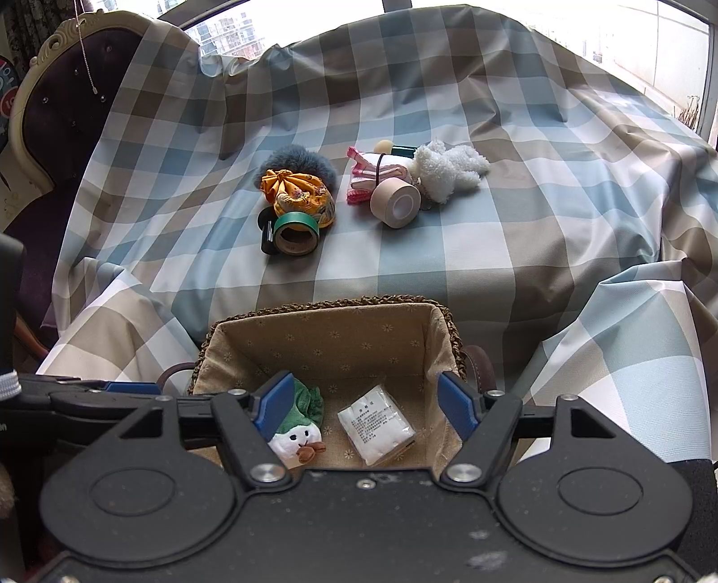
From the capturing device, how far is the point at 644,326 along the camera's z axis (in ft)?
0.516

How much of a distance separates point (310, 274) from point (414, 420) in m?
0.174

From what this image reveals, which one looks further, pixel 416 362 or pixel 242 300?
pixel 242 300

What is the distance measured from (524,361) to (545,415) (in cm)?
24.1

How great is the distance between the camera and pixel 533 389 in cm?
22.7

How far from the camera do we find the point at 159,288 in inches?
14.90

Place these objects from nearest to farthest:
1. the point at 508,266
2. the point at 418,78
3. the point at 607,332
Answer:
the point at 607,332
the point at 508,266
the point at 418,78

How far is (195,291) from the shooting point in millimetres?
359

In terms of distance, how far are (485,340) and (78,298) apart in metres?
0.624

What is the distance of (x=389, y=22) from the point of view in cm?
49.2

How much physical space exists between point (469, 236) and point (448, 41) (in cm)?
45.4

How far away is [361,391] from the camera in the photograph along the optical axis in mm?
330

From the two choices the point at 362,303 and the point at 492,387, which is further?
the point at 362,303

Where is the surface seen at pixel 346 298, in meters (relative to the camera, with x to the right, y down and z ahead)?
(-0.019, 0.002, 0.309)

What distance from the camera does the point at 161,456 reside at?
0.191 ft

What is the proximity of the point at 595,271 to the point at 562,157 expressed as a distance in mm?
210

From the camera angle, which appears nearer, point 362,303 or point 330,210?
point 362,303

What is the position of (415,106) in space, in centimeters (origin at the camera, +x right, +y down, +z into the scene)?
(8.7, -33.7, 52.8)

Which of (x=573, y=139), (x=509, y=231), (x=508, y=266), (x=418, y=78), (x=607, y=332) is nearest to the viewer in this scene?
(x=607, y=332)

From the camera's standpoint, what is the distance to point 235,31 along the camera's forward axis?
2.185m

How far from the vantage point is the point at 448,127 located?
0.476 metres

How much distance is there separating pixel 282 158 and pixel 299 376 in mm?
256

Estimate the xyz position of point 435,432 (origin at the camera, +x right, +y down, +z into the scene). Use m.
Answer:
(0.057, 0.113, 0.259)
